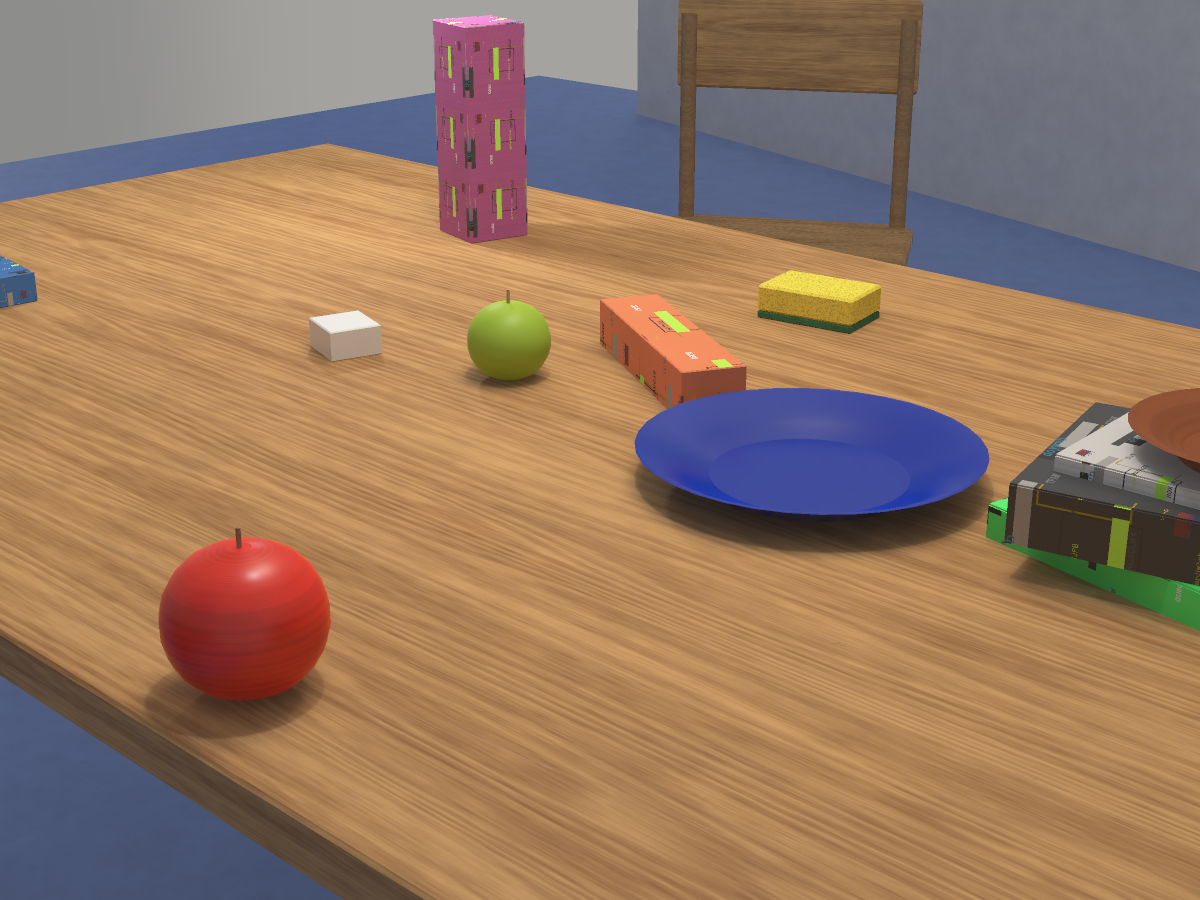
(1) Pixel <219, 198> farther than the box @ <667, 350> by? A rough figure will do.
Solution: How much farther pixel <219, 198> is than the box @ <667, 350> from the camera: 2 feet.
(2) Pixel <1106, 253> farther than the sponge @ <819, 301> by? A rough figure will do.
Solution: How much farther pixel <1106, 253> is than the sponge @ <819, 301> from the camera: 11 feet.
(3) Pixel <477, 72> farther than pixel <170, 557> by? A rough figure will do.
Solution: How much farther pixel <477, 72> is than pixel <170, 557> from the camera: 2 feet.
